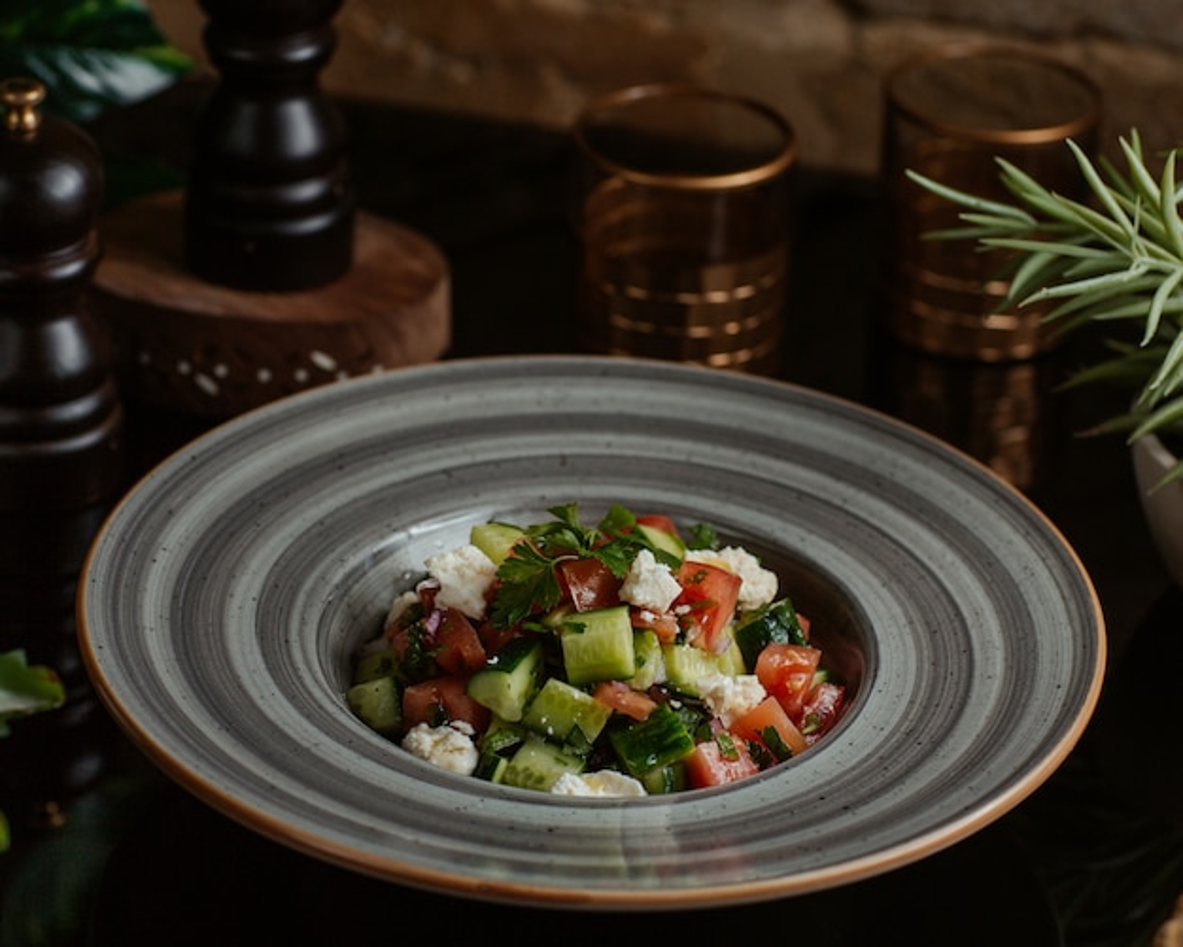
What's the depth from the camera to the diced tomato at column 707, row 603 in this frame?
79.9 centimeters
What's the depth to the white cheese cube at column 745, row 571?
82.3 centimeters
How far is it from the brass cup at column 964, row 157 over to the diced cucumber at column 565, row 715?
29.6 centimeters
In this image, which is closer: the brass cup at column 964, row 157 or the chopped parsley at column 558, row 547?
The chopped parsley
